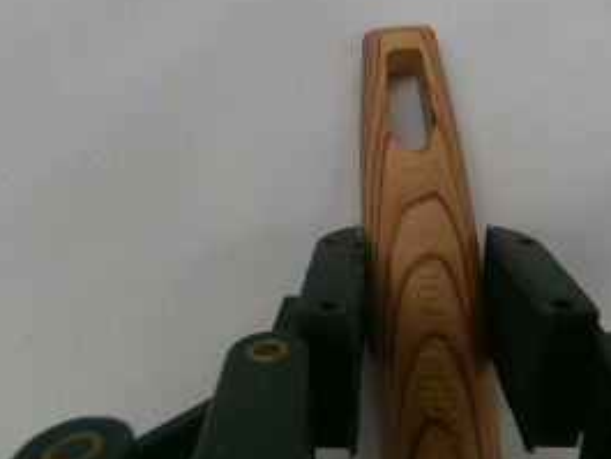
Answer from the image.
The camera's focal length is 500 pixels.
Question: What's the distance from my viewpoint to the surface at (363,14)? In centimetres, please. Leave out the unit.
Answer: 11.6

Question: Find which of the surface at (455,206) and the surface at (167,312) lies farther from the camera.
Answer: surface at (167,312)

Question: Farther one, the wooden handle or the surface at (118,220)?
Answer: surface at (118,220)

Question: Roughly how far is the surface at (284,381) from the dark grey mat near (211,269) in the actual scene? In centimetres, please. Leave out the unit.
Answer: no dark grey mat in this image

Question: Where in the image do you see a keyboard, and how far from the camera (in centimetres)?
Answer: not in frame

